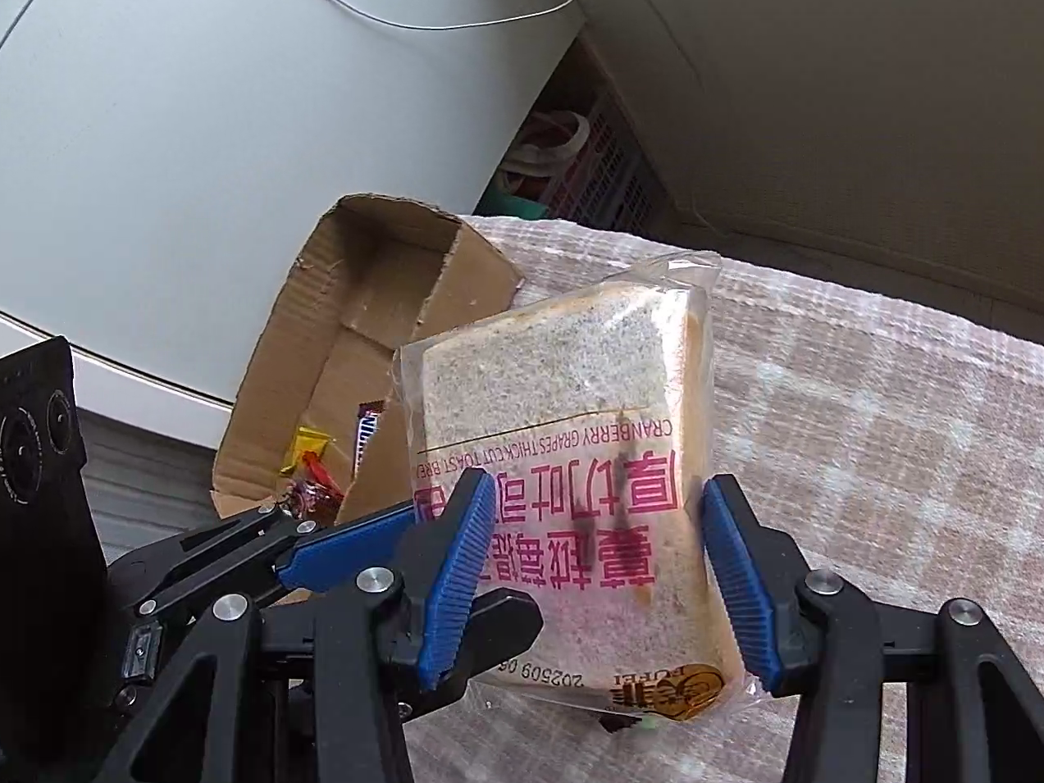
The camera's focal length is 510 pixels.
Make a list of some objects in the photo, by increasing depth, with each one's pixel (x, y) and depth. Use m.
1. brown cardboard box: [376, 275], 0.367 m
2. plastic basket: [611, 184], 0.817 m

